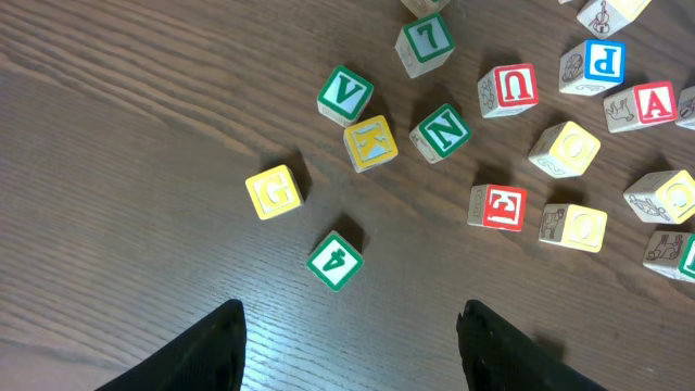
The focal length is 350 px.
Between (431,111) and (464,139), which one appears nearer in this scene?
(464,139)

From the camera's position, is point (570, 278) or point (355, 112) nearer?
point (355, 112)

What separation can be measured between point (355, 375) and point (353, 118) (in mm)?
192

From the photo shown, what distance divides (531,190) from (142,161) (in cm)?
30.3

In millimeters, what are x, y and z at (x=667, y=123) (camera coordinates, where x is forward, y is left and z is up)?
(285, -259, 60)

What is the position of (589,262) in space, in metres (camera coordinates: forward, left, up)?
(0.279, -0.191, -0.053)

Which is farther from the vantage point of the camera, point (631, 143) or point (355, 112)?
point (631, 143)

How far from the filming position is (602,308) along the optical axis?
27.8 centimetres

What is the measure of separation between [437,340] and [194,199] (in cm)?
21.5

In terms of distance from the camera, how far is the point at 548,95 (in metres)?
0.28

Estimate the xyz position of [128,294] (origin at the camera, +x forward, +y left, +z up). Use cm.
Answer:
(26.3, 16.7, -7.4)

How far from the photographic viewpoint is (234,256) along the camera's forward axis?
10.54 inches

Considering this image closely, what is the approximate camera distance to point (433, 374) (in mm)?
271

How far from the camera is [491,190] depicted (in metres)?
0.25

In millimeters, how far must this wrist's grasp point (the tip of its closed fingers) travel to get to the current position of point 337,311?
183

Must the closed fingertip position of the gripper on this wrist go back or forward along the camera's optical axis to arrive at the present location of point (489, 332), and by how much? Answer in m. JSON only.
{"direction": "back", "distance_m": 0.022}

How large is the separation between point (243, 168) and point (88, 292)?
0.15 m

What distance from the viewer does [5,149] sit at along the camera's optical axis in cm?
26.3

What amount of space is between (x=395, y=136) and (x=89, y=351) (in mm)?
282

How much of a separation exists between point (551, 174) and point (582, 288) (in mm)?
94

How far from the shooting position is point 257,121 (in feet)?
0.89

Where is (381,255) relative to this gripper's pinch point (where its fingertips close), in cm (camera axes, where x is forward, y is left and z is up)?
(17.7, -2.5, -1.2)

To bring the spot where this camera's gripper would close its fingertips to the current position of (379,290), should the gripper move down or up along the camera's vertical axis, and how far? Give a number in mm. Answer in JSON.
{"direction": "down", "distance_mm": 39}

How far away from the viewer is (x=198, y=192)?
0.27 meters

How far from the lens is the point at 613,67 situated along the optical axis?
9.98 inches
